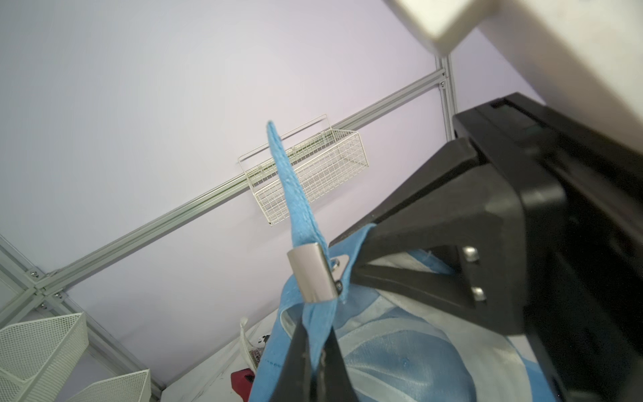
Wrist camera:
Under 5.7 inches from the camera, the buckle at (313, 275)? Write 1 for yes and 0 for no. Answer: 1
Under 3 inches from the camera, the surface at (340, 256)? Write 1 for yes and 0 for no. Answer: 0
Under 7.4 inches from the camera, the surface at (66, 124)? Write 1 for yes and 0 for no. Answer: 0
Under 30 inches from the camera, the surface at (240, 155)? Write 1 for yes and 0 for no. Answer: 1
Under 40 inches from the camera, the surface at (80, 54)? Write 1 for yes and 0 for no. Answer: 1
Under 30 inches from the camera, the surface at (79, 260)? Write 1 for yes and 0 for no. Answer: 1
